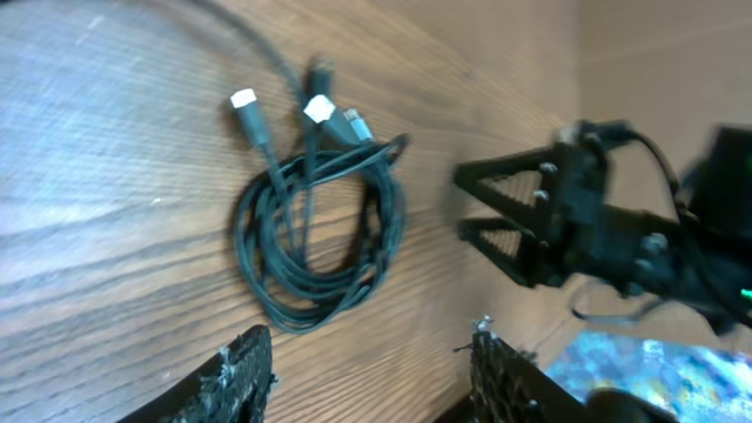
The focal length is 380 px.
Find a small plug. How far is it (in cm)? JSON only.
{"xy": [243, 100], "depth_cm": 20.7}
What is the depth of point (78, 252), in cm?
15.6
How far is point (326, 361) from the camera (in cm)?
25.8
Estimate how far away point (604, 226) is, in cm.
26.7
